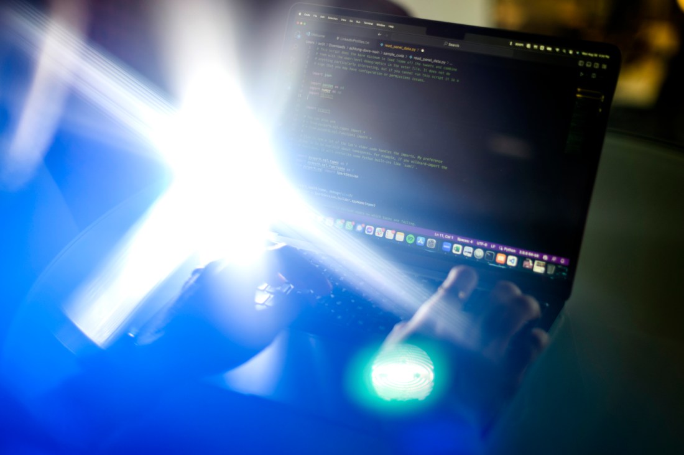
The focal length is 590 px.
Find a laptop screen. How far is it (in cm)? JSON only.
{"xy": [445, 135], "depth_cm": 54.5}
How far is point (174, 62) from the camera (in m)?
0.651
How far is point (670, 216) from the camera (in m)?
0.545
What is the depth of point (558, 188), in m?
0.528
